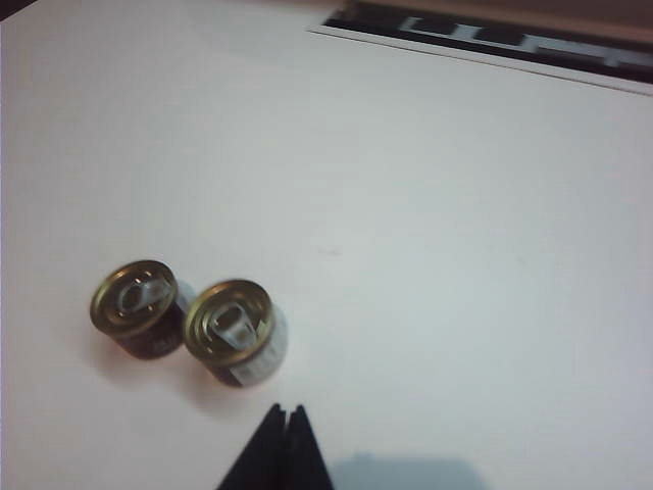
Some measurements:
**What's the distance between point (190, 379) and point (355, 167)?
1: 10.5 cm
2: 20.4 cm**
2

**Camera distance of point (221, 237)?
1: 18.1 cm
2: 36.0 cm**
2

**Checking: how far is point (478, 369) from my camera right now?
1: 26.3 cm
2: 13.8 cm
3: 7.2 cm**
1

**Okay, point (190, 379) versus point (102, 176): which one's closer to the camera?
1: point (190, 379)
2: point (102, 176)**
1

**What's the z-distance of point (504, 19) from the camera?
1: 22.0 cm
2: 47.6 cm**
2

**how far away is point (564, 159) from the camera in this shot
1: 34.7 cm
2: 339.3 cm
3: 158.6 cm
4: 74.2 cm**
1

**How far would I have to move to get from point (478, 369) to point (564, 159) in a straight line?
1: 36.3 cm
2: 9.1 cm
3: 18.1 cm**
3

